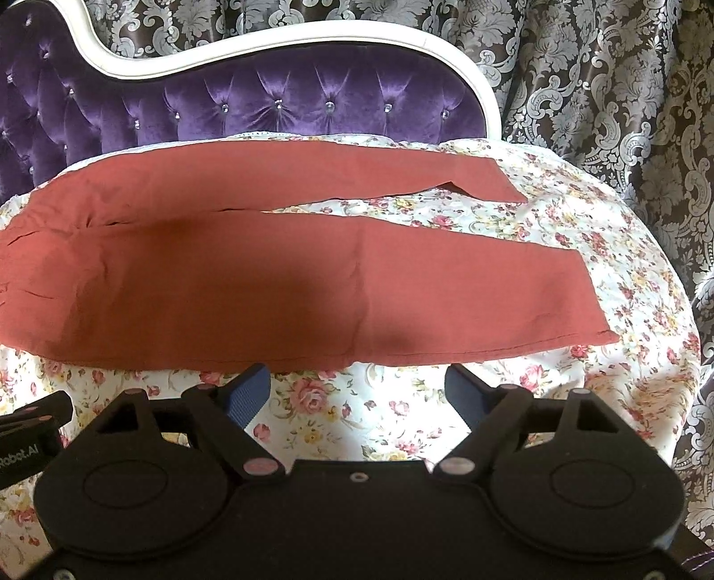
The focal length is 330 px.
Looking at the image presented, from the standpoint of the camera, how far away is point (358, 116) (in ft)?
1.700

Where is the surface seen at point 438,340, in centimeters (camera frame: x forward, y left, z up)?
(26.4, -6.3, -3.9)

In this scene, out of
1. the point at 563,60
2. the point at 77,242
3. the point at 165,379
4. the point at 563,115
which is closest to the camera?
the point at 165,379

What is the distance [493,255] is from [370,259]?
5.37 inches

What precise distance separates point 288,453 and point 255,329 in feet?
0.339

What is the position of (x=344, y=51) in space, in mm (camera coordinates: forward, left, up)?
(449, 28, 402)

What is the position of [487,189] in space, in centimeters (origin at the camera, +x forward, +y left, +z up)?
(43.2, -18.0, 14.5)

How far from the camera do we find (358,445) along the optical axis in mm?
223

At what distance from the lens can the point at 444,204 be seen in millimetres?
399

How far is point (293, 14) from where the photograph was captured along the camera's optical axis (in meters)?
0.424

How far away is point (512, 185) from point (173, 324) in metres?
0.482

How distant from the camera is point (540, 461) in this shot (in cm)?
5.2

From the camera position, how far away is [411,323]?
10.67 inches

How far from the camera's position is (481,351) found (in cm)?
26.0

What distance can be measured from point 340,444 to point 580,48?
2.548 feet

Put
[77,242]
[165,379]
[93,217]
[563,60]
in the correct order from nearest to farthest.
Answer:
[165,379] < [77,242] < [93,217] < [563,60]

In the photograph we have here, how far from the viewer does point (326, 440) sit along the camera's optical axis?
0.726ft

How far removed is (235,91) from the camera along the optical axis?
0.471m

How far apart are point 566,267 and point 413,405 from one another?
24.7cm

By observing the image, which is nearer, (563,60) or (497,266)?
(497,266)

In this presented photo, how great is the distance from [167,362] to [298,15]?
1.898 feet

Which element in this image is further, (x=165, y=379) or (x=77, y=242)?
(x=77, y=242)
